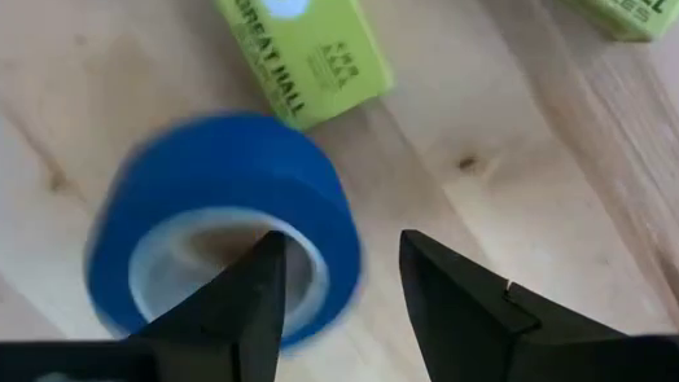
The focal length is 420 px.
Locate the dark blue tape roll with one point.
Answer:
[226,225]

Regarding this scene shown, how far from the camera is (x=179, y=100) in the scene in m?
0.12

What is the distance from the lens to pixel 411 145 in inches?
4.73

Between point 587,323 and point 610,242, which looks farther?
point 610,242

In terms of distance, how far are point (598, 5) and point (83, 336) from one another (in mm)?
189

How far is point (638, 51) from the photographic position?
0.358 ft

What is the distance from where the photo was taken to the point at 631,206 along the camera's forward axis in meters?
0.12

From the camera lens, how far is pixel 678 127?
0.12 m

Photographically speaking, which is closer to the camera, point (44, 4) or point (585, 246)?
point (44, 4)

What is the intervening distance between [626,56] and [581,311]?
7.7 cm

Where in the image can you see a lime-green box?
[290, 29]

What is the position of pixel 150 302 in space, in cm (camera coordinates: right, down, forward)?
(-4.6, 2.7, 10.0)

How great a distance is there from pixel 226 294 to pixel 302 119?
4.9 centimetres

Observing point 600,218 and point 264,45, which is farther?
point 600,218

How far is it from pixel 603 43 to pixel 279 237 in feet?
0.31

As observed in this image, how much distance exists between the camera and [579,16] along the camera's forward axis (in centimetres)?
10.7

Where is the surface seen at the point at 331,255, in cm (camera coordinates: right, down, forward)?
(-0.2, 1.5, 9.9)

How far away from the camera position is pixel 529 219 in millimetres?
127

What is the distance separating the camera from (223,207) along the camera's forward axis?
0.291 feet
